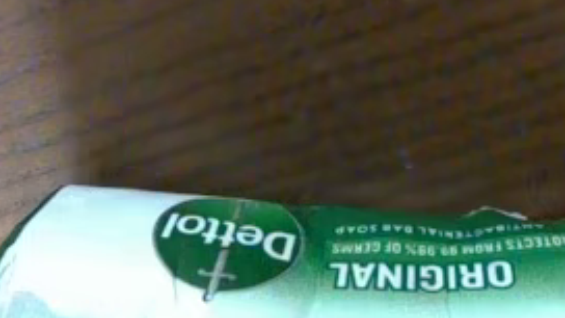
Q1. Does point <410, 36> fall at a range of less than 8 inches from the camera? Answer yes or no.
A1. yes

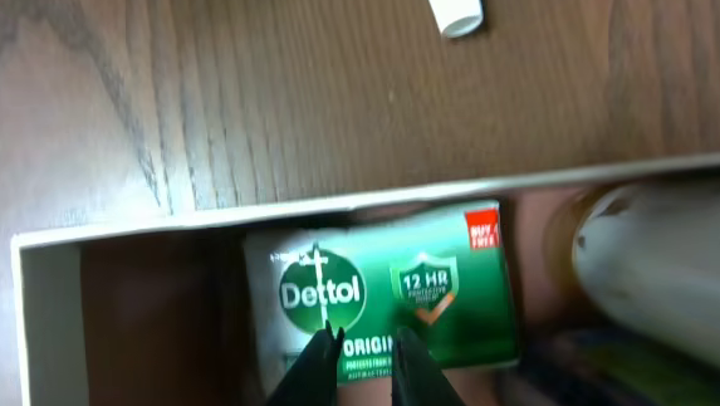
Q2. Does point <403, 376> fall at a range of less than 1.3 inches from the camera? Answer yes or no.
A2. no

